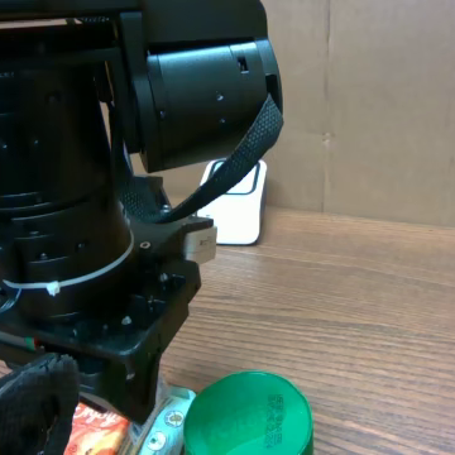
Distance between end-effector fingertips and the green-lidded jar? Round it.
It's 13 cm.
